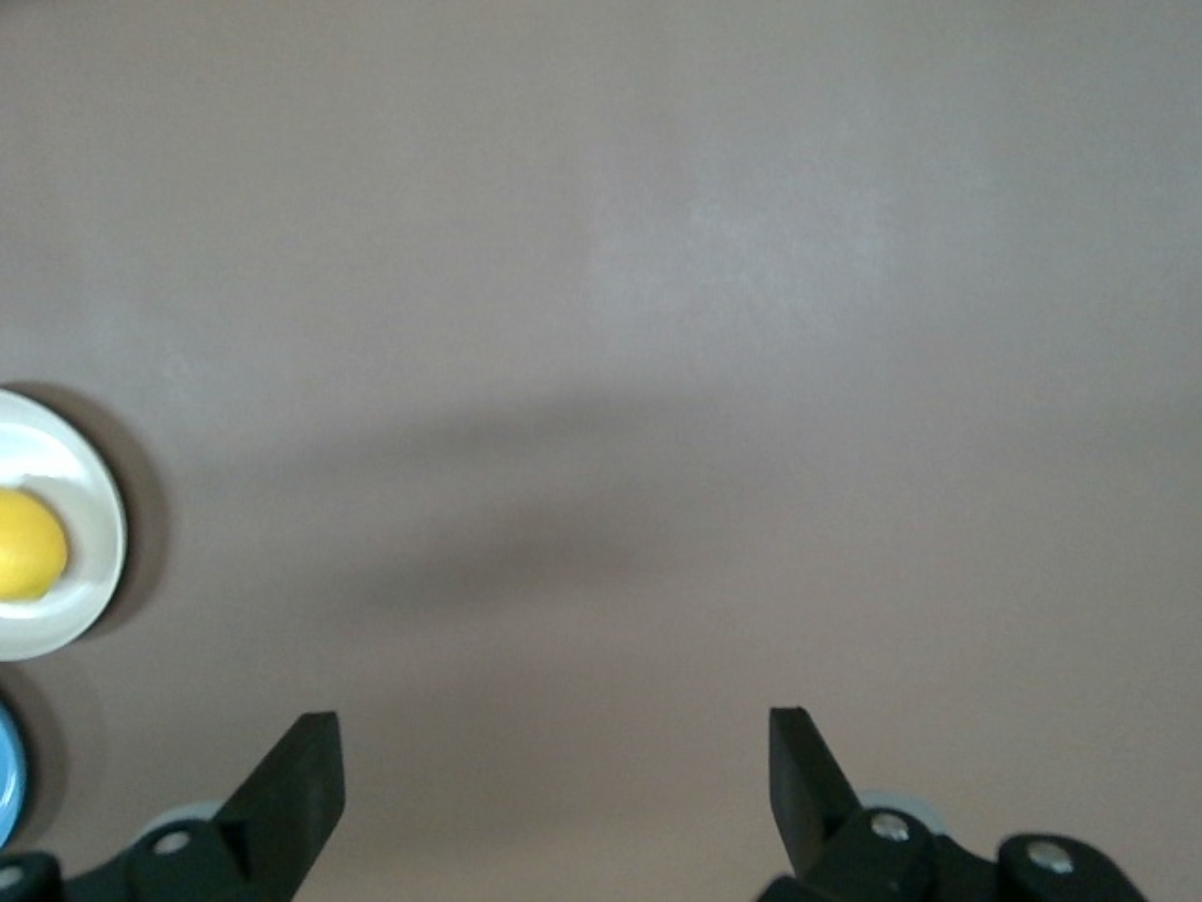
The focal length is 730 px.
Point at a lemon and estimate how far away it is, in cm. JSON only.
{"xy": [29, 545], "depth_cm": 49.2}
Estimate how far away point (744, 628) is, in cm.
51.4
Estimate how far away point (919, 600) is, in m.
0.504
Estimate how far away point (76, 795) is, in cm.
56.0
